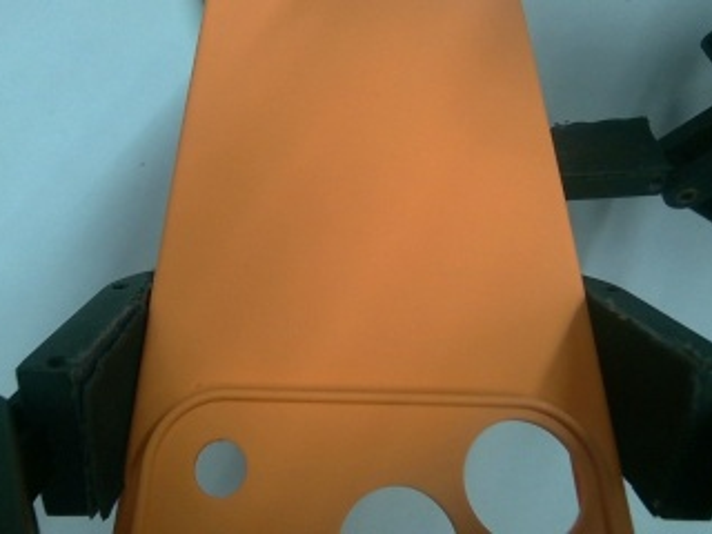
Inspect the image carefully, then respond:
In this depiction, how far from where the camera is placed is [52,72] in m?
0.175

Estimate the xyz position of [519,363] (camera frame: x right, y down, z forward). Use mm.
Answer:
(24, 14, 74)

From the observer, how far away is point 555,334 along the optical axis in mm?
77

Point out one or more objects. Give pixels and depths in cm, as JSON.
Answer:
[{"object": "orange case", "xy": [366, 201], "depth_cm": 8.1}]

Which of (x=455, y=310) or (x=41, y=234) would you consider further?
(x=41, y=234)

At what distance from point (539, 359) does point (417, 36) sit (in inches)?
2.53

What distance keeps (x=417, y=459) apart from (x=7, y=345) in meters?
0.141

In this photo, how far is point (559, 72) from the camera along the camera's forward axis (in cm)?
21.1

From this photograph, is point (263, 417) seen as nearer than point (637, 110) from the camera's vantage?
Yes

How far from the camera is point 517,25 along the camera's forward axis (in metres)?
0.099

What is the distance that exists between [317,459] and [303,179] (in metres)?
0.044

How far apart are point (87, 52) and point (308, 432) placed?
0.184 m

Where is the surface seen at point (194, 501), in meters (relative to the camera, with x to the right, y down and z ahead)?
(-0.022, 0.032, 0.063)

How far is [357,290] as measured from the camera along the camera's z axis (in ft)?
0.248

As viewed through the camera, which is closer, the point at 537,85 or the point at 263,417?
the point at 263,417

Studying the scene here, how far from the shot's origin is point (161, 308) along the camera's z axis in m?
0.072

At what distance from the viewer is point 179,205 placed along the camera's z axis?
0.078 metres

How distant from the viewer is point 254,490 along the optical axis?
64 mm
